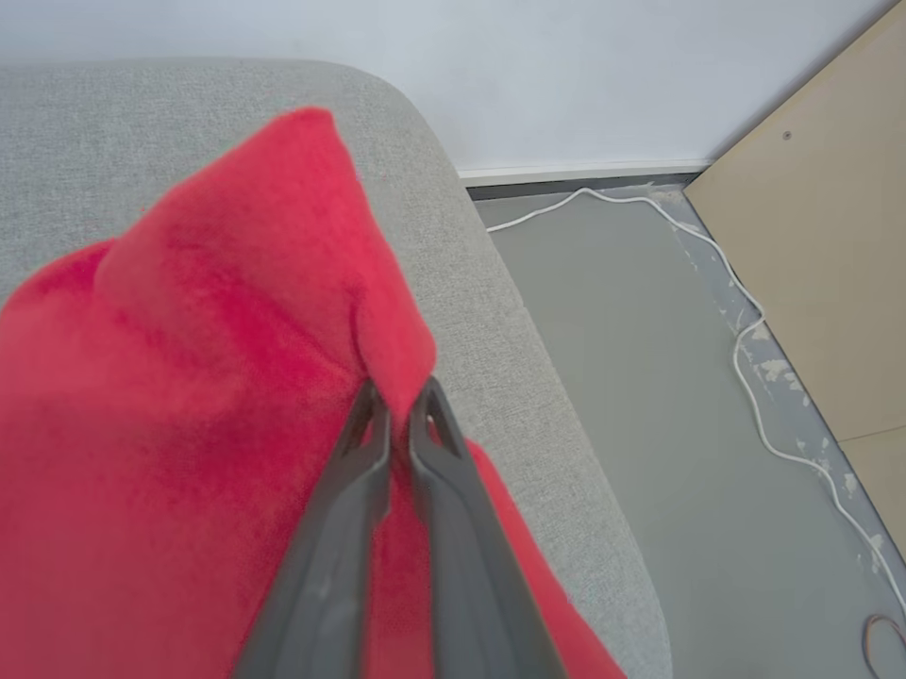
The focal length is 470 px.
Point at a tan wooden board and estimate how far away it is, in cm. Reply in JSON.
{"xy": [858, 213], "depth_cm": 72.9}
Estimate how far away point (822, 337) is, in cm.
77.8
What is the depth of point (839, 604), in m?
0.662
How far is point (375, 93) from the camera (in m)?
0.359
